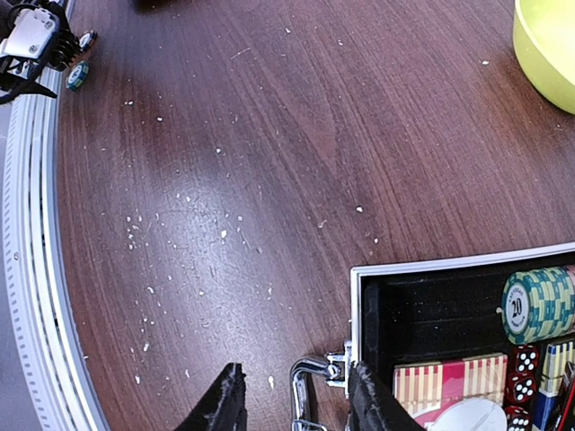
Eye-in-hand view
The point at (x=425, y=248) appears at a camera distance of 6.7 inches.
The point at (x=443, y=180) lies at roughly 6.9 inches from the camera.
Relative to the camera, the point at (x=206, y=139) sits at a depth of 8.7 inches.
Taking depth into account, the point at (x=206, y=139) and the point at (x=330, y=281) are 5.4 inches apart.
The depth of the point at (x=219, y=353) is 7.5 inches.
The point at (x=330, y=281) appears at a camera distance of 7.1 inches.
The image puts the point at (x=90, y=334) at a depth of 8.7 inches.
